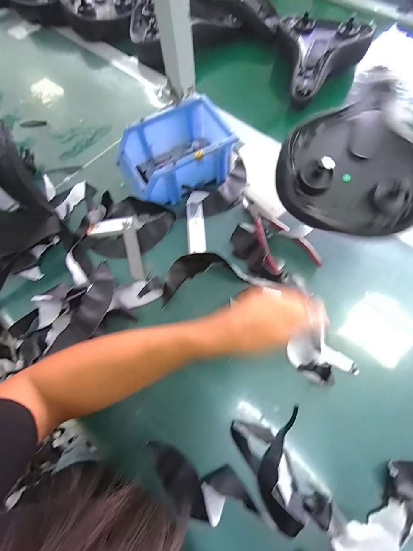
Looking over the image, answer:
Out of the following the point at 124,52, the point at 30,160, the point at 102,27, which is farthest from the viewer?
the point at 124,52

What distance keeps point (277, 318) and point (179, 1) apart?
0.507 metres

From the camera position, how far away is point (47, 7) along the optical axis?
2.356 ft

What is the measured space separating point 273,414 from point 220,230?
0.869 feet

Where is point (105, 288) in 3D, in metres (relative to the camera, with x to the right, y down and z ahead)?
(-0.146, 0.019, 0.365)

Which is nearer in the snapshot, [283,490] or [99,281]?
[283,490]

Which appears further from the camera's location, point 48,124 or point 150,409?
point 48,124

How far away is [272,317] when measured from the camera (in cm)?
25.6

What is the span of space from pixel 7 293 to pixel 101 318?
17.6cm

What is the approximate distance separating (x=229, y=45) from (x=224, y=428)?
2.716ft

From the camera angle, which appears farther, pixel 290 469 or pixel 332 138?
pixel 332 138

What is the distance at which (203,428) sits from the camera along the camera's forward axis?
1.010 feet

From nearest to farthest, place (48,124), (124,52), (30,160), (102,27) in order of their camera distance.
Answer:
(30,160) < (48,124) < (102,27) < (124,52)

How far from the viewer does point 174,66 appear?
18.54 inches

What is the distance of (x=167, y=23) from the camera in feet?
1.360

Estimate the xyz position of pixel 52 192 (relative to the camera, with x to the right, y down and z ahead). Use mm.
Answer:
(-278, -151, 457)

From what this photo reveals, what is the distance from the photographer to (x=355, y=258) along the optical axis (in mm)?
377

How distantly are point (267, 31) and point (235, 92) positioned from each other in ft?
0.473

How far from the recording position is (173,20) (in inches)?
16.07

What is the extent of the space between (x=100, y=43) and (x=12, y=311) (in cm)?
69.5

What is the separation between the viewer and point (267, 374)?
0.327 metres

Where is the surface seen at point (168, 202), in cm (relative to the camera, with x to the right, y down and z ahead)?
(-6.4, -12.3, 42.8)

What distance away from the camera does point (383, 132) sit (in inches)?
12.24
